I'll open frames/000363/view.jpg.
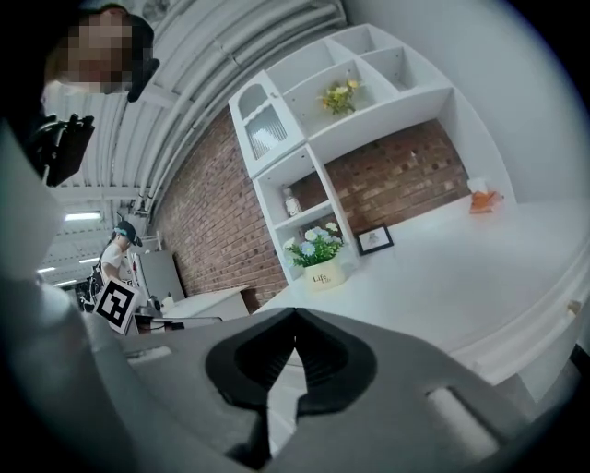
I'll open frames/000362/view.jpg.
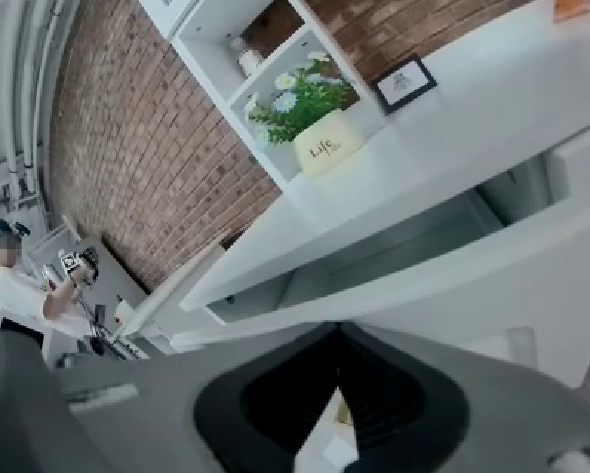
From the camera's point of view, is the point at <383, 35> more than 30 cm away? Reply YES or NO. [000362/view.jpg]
YES
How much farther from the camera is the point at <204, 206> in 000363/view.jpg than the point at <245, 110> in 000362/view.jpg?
95.7 cm
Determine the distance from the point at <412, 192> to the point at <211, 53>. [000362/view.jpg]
67.7 cm
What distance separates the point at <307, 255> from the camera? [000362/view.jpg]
15.6 cm
